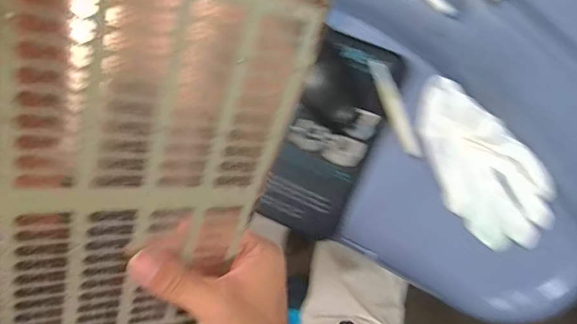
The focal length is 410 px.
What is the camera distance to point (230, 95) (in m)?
0.215

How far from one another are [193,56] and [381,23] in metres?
0.295

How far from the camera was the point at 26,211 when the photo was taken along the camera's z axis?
8.16 inches

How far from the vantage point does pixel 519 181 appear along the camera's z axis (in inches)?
13.99

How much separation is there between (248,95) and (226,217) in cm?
8.4

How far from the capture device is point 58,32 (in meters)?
0.167

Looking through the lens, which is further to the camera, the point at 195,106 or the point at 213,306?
the point at 213,306

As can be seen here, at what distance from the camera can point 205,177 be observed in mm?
238

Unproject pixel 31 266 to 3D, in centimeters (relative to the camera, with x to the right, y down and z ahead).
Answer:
(-13.3, 5.5, 22.8)

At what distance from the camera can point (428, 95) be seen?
0.387 m

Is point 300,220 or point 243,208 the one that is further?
point 300,220

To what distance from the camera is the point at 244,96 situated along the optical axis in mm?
218

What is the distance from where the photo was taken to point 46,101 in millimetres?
180

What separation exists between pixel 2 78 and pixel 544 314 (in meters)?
0.422

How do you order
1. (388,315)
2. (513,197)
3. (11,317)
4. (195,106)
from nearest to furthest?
(195,106), (11,317), (513,197), (388,315)

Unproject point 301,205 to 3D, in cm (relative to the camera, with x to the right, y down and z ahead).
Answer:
(1.4, 4.0, 38.3)

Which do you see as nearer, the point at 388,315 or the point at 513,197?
the point at 513,197

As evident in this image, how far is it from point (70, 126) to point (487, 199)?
0.323 m

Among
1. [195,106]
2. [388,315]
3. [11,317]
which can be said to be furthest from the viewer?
[388,315]

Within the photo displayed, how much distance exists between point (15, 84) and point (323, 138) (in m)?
0.261

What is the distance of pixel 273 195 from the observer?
0.391 metres

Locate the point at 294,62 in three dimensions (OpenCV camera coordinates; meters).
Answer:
(0.004, -0.053, 0.221)

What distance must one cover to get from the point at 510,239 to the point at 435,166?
8.9 centimetres
